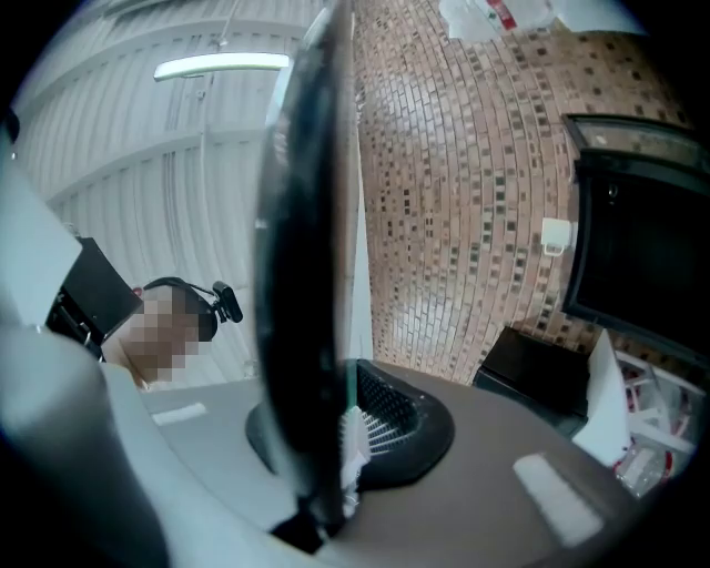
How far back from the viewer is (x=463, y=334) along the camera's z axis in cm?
93.2

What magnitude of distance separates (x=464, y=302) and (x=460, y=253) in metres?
0.29

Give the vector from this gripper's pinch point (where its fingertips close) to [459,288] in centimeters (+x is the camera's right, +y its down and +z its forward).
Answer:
(62.6, 0.2, 79.6)

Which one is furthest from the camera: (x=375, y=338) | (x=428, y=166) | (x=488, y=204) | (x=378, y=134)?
(x=375, y=338)

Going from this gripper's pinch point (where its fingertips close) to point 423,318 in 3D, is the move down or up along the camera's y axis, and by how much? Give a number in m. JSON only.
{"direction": "down", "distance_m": 0.243}

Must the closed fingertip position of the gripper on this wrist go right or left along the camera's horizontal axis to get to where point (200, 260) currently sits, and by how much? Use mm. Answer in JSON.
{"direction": "left", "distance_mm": 1361}

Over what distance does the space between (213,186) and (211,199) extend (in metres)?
0.11

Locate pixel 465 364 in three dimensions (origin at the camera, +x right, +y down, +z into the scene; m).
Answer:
(0.740, 0.572, 0.943)

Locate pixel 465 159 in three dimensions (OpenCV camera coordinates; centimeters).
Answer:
(57.1, -62.7, 66.8)

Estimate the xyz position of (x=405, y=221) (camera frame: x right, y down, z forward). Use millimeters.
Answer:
(354, -414, 1128)

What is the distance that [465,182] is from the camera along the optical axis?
2.342ft

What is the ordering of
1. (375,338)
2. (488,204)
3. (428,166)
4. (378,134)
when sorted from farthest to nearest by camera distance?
(375,338), (378,134), (428,166), (488,204)

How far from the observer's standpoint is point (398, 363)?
1.57 metres

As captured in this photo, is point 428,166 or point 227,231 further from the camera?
point 227,231

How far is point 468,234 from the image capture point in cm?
78.6

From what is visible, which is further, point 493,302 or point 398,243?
point 398,243

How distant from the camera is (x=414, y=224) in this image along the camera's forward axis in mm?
1072

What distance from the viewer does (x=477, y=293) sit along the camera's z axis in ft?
2.67

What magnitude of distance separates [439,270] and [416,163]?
2.301 feet

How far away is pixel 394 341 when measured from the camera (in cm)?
155.2

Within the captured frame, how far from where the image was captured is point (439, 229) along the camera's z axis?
925mm

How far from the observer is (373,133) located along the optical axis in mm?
1111

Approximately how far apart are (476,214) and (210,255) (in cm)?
196.8

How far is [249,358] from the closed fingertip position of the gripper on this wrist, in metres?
1.99

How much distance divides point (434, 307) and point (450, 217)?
0.60 m

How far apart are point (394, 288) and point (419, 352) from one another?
57.9cm

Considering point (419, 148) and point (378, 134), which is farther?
point (378, 134)
